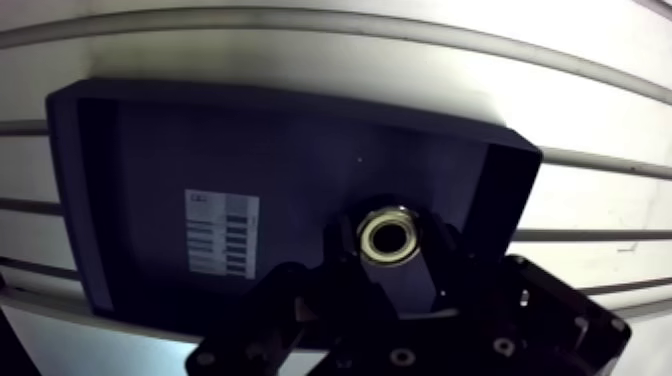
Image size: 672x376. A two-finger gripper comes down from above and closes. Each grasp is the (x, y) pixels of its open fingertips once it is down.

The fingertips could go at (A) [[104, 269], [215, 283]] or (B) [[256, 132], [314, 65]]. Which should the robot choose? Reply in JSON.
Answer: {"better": "B", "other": "finger_hits_object"}

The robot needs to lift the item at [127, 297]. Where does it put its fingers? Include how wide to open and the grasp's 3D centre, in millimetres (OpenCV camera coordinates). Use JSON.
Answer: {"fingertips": [[219, 141], [244, 46]], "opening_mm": 42, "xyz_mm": [-37, -39, 150]}

